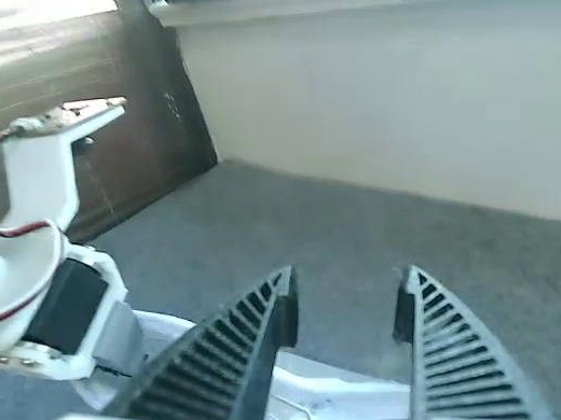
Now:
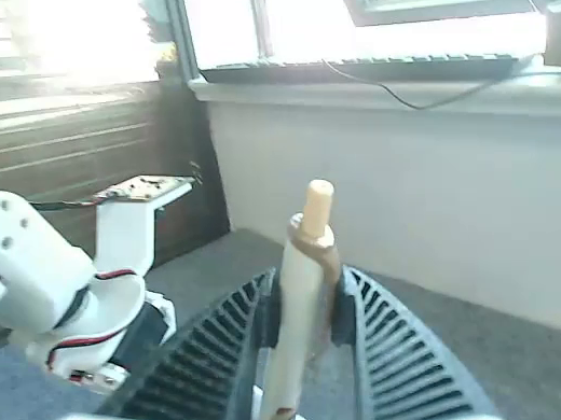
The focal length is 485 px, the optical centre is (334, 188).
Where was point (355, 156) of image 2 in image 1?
[342, 67]
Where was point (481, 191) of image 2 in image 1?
[484, 87]
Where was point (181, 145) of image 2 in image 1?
[153, 79]
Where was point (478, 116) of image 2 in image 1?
[476, 1]
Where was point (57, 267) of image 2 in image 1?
out of view
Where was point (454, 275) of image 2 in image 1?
[460, 181]
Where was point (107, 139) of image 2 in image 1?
[69, 80]
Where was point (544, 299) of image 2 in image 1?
[557, 195]
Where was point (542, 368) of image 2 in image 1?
[560, 265]
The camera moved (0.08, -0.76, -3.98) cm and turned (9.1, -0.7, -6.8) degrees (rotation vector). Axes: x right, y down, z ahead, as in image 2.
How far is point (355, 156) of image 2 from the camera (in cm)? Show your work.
Match in image 1: (342, 67)
Lens distortion: small
Corrected for the turn = (342, 67) rotated by (-9.1, 0.7, 6.8) degrees = (357, 148)
Parallax in y = 148 - 156 = -8 px, too small to triangulate
Depth by eye ~ 61.6 cm
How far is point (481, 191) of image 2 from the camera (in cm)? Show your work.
Match in image 1: (484, 87)
Lens distortion: small
Corrected for the turn = (484, 87) rotated by (-9.1, 0.7, 6.8) degrees = (494, 183)
Parallax in x = 494 - 481 = 13 px
Pixels from centre = 494 - 334 = 160 px
Depth = (focal length * move right - pixels from centre * move ahead) / parallax = (485 * 0.08 - 160 * (-3.98)) / 13 = (38.8 - (-636.8)) / 13 = 675.6 / 13 = 52.0 cm
